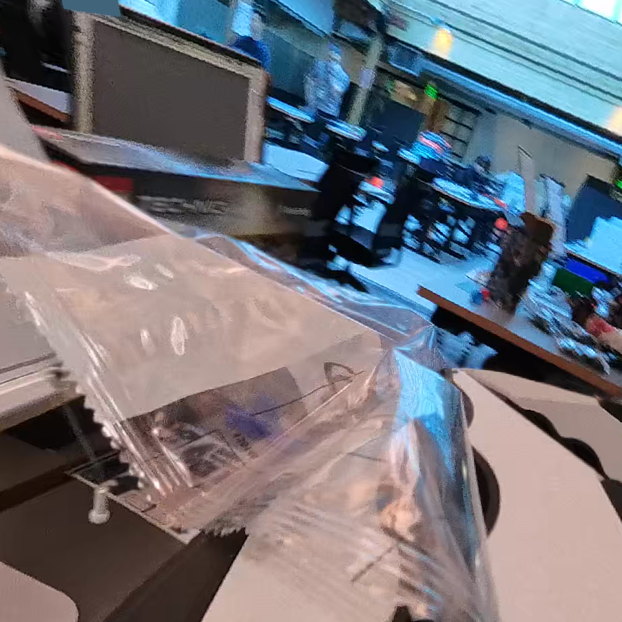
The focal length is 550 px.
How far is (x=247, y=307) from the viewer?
0.101m

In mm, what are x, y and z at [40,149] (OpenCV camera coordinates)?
(-169, -97, 462)

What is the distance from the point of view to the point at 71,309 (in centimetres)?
9.8

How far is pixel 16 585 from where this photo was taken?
40.9cm

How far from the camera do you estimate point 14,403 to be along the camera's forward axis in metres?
0.319

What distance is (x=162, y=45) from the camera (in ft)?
2.967

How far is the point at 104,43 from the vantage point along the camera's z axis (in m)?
0.874

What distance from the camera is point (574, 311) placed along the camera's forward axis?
2101 mm

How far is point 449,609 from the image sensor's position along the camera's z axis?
6.4cm

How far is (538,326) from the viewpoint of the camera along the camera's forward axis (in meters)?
1.918
